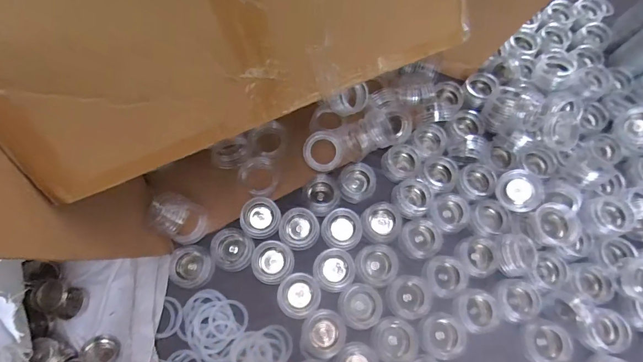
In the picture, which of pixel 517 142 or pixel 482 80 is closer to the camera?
pixel 517 142

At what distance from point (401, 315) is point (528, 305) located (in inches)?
7.25

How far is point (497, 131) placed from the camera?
1.938 ft

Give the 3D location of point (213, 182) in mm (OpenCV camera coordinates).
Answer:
(-181, 2, 583)

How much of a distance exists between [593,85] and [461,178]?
0.323 meters

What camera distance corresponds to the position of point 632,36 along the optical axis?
2.145ft

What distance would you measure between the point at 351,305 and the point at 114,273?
0.360 meters

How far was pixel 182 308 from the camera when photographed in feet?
1.696

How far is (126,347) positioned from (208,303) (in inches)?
4.70

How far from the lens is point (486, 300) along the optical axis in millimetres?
511

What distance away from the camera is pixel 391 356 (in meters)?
0.493

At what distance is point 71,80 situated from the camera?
0.950ft

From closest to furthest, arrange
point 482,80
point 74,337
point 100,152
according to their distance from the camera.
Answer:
point 100,152 → point 74,337 → point 482,80

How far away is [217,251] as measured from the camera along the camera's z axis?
1.748 ft

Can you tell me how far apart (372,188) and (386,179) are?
39 mm

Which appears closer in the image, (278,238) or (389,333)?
(389,333)

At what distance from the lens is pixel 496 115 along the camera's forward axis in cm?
60.9

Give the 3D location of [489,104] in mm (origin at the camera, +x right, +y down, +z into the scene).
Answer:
(302, -138, 622)

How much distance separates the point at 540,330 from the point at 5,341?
2.283 ft

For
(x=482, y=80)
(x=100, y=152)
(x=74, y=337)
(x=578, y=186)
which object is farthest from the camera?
(x=482, y=80)

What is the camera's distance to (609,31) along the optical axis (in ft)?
2.274

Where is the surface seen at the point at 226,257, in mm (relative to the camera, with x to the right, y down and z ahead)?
(-148, 120, 540)

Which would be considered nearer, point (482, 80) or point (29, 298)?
point (29, 298)
